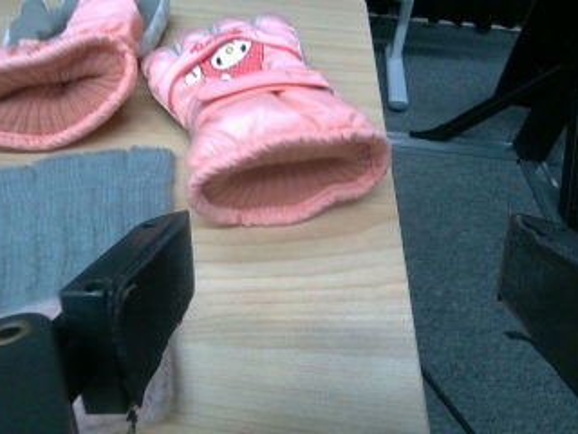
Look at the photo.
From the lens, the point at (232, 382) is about 14.5 centimeters away.
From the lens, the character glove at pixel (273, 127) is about 16.3 centimeters away.
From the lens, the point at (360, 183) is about 19.9 centimeters away.
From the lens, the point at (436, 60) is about 166.4 centimeters away.
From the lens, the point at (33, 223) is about 17.9 centimeters away.
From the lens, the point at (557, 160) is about 120.6 centimeters away.
